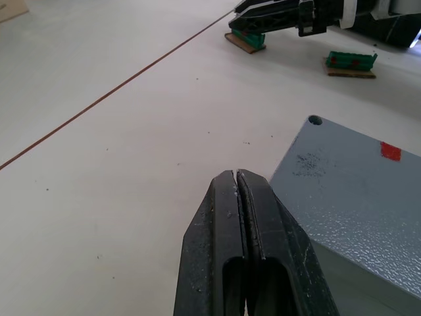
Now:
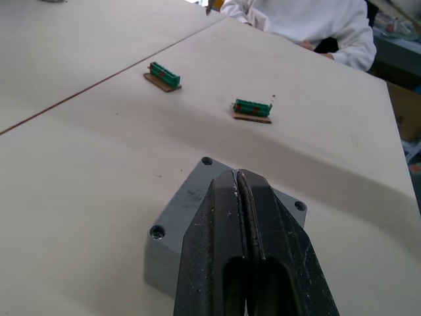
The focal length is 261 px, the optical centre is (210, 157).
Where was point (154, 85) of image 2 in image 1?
[237, 46]
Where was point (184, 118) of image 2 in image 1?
[271, 79]
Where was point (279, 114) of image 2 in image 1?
[384, 67]
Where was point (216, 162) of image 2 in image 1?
[327, 121]
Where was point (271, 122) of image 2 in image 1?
[374, 77]
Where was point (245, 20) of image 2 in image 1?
out of view
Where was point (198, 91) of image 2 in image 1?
[284, 48]
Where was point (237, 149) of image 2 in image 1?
[336, 110]
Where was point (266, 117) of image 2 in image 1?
[368, 71]
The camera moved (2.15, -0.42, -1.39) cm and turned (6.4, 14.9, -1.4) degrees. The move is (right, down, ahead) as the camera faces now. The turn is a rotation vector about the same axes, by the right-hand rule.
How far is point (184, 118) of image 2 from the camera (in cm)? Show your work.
Same point in image 1: (271, 79)
Lens distortion: small
With the camera's turn undone = (271, 79) rotated by (-6.4, -14.9, 1.4) degrees = (203, 112)
Parallax in x = 203 - 184 = 19 px
Pixels from centre = 203 - 210 = -7 px
Depth = (focal length × move right - pixels from centre × move ahead) / parallax = (261 × 2.15 - (-7) × (-1.39)) / 19 = (561.15 - 9.73) / 19 = 551.42 / 19 = 29.0 cm
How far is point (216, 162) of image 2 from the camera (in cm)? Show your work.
Same point in image 1: (327, 121)
Lens distortion: small
With the camera's turn undone = (327, 121) rotated by (-6.4, -14.9, 1.4) degrees = (252, 154)
Parallax in x = 252 - 216 = 36 px
Pixels from centre = 252 - 210 = 42 px
Depth = (focal length × move right - pixels from centre × move ahead) / parallax = (261 × 2.15 - 42 × (-1.39)) / 36 = (561.15 - (-58.38)) / 36 = 619.53 / 36 = 17.2 cm
